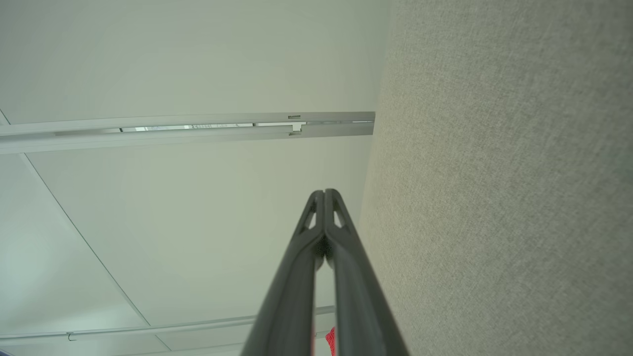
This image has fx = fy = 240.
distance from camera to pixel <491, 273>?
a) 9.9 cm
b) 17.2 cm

b

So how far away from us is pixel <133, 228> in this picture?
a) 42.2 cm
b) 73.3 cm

b

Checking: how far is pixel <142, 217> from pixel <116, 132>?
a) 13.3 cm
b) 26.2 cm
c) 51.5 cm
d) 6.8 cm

b

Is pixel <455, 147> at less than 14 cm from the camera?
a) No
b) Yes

a

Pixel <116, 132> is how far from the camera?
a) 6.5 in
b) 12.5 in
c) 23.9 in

c

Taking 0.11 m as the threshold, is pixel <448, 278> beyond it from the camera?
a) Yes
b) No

a

